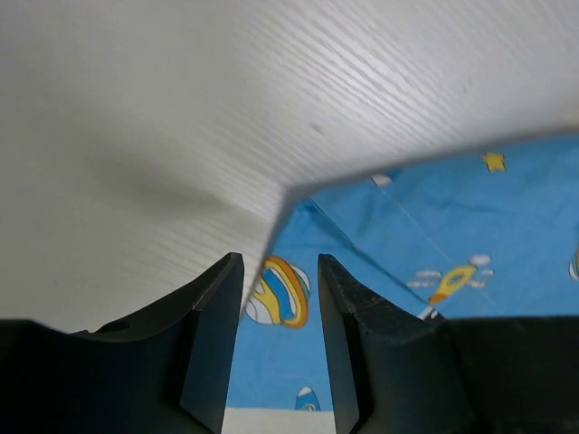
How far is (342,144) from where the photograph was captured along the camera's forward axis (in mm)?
168

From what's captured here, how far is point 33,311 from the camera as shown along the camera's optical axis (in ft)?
0.532

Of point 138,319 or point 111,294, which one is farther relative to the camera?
point 111,294

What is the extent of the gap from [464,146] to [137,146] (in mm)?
160

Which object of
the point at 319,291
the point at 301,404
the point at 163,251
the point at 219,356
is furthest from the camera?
the point at 301,404

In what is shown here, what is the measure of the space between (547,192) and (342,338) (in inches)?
7.92

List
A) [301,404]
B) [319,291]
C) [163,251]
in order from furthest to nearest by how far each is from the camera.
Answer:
[301,404], [163,251], [319,291]

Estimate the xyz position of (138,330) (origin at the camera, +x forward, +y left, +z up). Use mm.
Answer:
(70, 31, -22)

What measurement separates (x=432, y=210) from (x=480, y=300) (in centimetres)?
9.0

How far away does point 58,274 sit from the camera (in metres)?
0.158

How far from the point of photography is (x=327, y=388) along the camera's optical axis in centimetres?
23.5

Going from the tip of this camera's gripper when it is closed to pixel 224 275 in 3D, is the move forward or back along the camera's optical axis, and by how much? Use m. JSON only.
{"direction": "back", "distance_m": 0.035}

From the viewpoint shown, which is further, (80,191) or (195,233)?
(195,233)

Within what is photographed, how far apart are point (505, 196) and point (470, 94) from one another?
0.221ft

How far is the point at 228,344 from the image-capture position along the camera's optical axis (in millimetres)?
118

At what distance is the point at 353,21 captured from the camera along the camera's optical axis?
147mm

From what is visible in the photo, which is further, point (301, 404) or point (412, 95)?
point (301, 404)

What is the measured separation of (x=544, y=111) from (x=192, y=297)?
20.6 cm

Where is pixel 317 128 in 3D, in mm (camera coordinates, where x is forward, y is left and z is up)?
(162, -11, 43)

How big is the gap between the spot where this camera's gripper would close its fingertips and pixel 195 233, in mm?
45

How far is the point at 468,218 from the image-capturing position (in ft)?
0.670

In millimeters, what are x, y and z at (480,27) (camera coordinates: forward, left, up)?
(163, -88, 91)

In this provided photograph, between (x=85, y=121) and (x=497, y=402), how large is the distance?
0.155 m

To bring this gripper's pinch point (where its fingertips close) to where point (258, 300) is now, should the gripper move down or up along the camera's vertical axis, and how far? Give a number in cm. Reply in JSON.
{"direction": "down", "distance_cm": 2.6}

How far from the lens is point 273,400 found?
226 millimetres

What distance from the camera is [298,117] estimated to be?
6.21 inches

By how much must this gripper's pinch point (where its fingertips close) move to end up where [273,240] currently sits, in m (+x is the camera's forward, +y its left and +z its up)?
(0.030, 0.003, 0.007)
